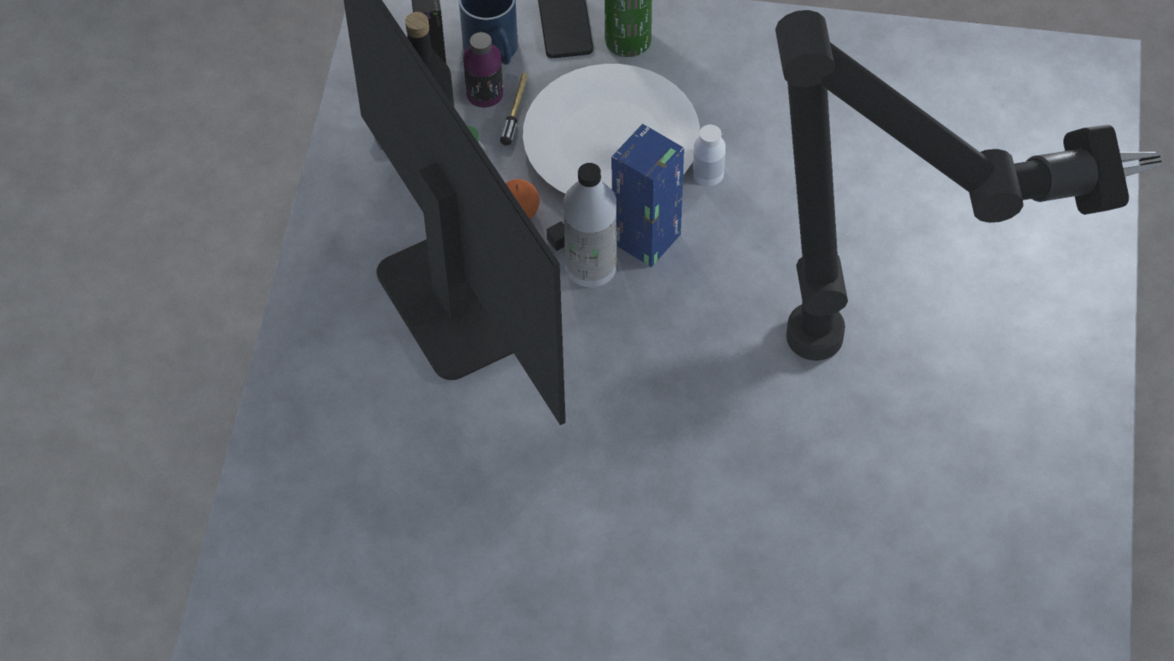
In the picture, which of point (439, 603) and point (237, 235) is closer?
point (439, 603)

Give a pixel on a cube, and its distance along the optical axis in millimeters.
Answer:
(556, 236), 3120 millimeters

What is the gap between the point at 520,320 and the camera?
283.1 centimetres

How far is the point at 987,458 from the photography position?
2.950 metres

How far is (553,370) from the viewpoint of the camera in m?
2.787

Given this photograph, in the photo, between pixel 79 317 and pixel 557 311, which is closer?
pixel 557 311

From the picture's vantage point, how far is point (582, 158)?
3218 mm

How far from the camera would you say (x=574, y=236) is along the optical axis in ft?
9.887

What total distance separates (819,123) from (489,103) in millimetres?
763

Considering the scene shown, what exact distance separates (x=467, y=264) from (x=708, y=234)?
0.377 meters

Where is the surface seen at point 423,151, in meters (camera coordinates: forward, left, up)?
(2.910, 0.208, 0.228)

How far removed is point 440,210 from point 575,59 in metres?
0.551

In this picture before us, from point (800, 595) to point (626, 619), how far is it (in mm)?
219

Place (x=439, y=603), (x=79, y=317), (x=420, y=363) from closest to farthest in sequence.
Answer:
(x=439, y=603) < (x=420, y=363) < (x=79, y=317)

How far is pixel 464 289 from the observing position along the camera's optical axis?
3.023 metres

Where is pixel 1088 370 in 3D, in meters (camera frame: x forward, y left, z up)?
(3.021, -0.664, -0.053)

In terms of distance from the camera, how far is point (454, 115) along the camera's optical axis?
270.3 cm

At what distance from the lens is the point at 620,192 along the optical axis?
3.029m
